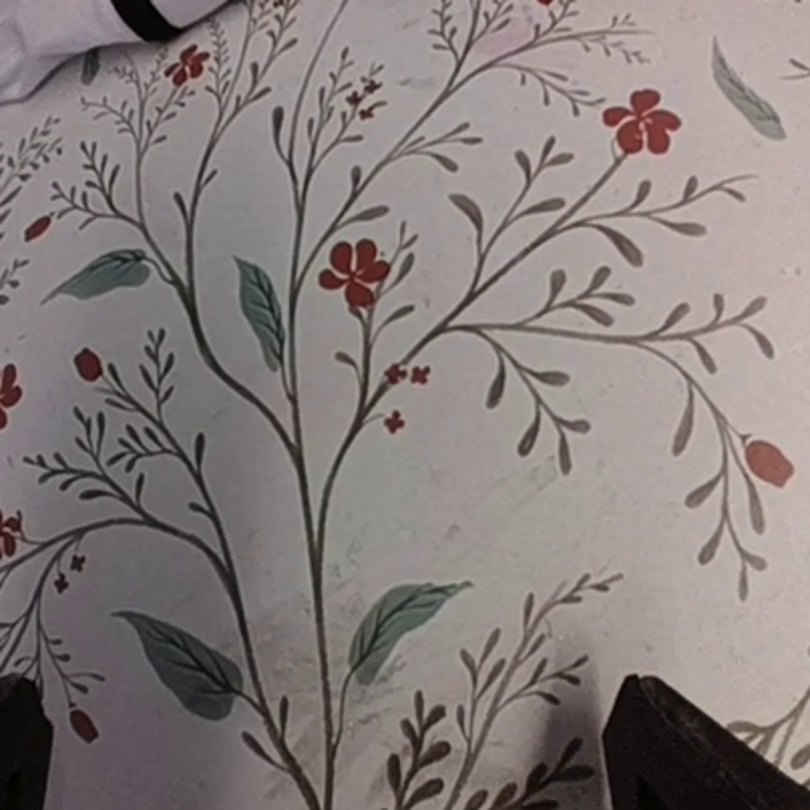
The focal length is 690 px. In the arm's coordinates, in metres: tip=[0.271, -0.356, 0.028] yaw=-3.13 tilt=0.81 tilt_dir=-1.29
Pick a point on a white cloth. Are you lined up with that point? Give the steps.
White cloth: pixel (21, 1)
Spot straight below the gripper: (365, 702)
Gap right in the picture ≈ -0.099 m
Gap up in the picture ≈ 0.188 m
Picture right, in the arm's axes = (cos(yaw), sin(yaw)) = (cos(-3.13), sin(-3.13)) = (-1.000, -0.012)
Picture up, in the arm's axes = (-sin(yaw), cos(yaw)) = (0.012, -1.000)
Move = gap right × picture right + gap up × picture up = -0.099 × (-1.000, -0.012) + 0.188 × (0.012, -1.000) = (0.101, -0.187) m
New position = tip + move = (0.271, -0.356) + (0.101, -0.187) = (0.372, -0.543) m
Length of the move = √(0.101² + (-0.187)²) = 0.213 m
Lined up (within 0.02 m)? 0.213 ≥ 0.02, so no
